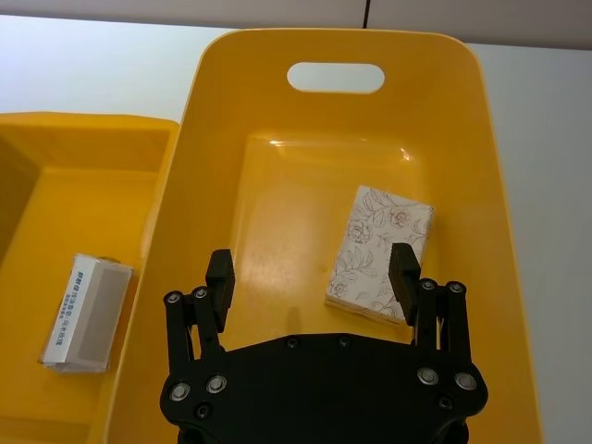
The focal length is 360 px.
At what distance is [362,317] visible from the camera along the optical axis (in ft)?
0.96

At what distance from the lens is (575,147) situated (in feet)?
1.16

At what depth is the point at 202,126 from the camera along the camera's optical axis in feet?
0.88

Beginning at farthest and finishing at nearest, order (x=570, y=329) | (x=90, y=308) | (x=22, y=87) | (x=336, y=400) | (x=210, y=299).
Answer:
(x=22, y=87) → (x=570, y=329) → (x=90, y=308) → (x=210, y=299) → (x=336, y=400)

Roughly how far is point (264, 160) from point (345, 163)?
7.9 centimetres

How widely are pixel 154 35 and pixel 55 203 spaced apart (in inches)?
9.15

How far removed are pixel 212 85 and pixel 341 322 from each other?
211 millimetres

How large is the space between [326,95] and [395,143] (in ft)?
0.28

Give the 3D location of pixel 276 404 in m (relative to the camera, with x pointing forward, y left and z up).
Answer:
(0.103, 0.006, -0.052)

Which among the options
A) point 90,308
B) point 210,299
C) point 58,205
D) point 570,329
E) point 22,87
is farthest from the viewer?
point 22,87

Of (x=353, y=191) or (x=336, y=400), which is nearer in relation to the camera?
(x=336, y=400)

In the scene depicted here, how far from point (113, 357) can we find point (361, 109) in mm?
270

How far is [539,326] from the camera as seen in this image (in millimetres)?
287

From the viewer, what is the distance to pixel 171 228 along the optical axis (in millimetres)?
233

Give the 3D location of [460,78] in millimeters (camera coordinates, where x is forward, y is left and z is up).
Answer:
(255, -115, 101)

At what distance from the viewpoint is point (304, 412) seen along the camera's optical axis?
10.1 centimetres

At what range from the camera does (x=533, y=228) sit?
320mm

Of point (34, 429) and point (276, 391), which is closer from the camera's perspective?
point (276, 391)

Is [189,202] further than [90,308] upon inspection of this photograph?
Yes

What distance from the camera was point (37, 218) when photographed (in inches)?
13.25

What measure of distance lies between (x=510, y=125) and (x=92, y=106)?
0.44 m

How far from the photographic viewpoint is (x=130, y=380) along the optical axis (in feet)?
0.63

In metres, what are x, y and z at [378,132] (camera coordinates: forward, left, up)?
(0.347, -0.078, 0.085)
